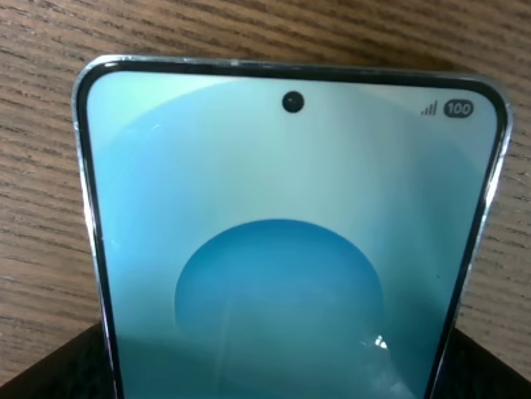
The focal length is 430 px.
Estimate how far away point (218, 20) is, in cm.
7.1
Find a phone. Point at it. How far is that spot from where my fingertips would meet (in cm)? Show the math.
Where the fingertips would meet: at (271, 349), depth ≈ 9.5 cm
Phone: at (291, 179), depth ≈ 7.0 cm
Forward = object depth - fingertip depth = 7.0 - 9.5 = -2.5 cm
Right of the fingertips ≈ 0.4 cm
Down from the fingertips ≈ -3.7 cm
Distance = √(forward² + right² + down²) = √((-2.5)² + 0.4² + (-3.7)²) = 4.5 cm
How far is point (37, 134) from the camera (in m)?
0.078
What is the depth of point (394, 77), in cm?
6.6
